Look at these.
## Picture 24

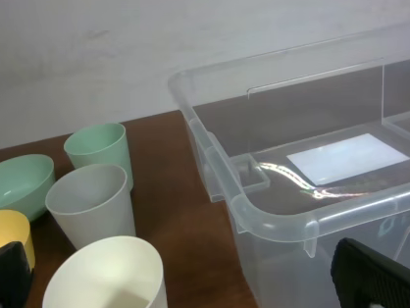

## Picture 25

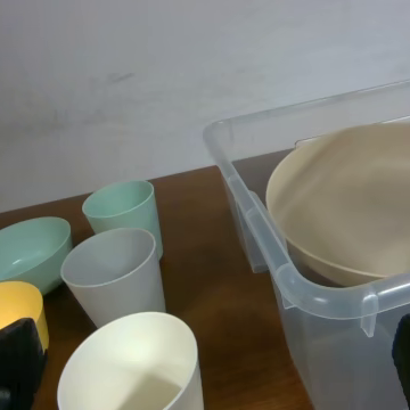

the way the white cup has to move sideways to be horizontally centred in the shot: right.
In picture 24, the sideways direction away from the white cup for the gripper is right.
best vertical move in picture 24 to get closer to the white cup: down
